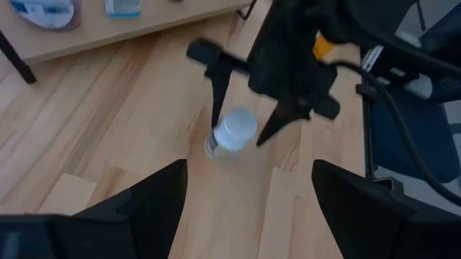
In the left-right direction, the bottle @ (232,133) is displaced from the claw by 0.011 m left.
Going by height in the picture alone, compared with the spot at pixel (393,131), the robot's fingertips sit lower.
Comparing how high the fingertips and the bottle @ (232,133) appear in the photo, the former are lower.
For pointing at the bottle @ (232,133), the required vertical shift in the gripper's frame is down.
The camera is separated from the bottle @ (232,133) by 0.276 m.
